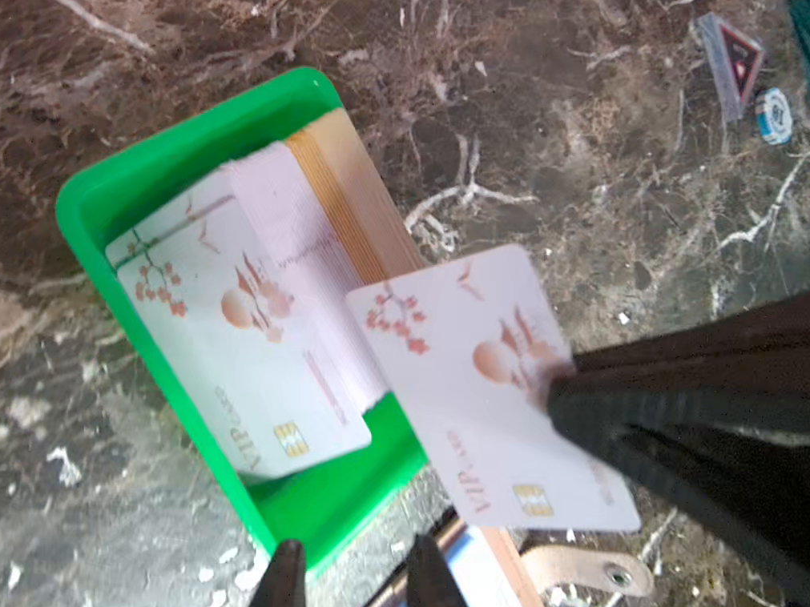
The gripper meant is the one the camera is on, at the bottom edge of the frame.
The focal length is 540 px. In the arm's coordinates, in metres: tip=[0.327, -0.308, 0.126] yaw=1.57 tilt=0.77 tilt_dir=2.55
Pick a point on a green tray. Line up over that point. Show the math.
Green tray: at (316, 506)
Spot straight below the gripper: (228, 481)
Offset right in the picture ~ 0.034 m
Offset up in the picture ~ -0.014 m
Picture right, in the arm's axes = (cos(yaw), sin(yaw)) = (cos(1.57), sin(1.57)) = (0.001, 1.000)
Picture up, in the arm's axes = (-sin(yaw), cos(yaw)) = (-1.000, 0.001)
Move = offset right * picture right + offset up * picture up = 0.034 * (0.001, 1.000) + (-0.014) * (-1.000, 0.001) = (0.014, 0.034) m
New position = tip + move = (0.327, -0.308) + (0.014, 0.034) = (0.341, -0.274) m
Length of the move = sqrt(0.014**2 + 0.034**2) = 0.037 m
Lined up before moving (within 0.02 m)? 0.037 >= 0.02, so no
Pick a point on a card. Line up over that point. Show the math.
Card: at (461, 326)
Spot straight below the gripper: (228, 481)
Offset right in the picture ~ 0.044 m
Offset up in the picture ~ 0.041 m
Picture right, in the arm's axes = (cos(yaw), sin(yaw)) = (cos(1.57), sin(1.57)) = (0.001, 1.000)
Picture up, in the arm's axes = (-sin(yaw), cos(yaw)) = (-1.000, 0.001)
Move = offset right * picture right + offset up * picture up = 0.044 * (0.001, 1.000) + 0.041 * (-1.000, 0.001) = (-0.041, 0.044) m
New position = tip + move = (0.327, -0.308) + (-0.041, 0.044) = (0.286, -0.264) m
Length of the move = sqrt((-0.041)**2 + 0.044**2) = 0.060 m
Lined up before moving (within 0.02 m)? 0.060 >= 0.02, so no
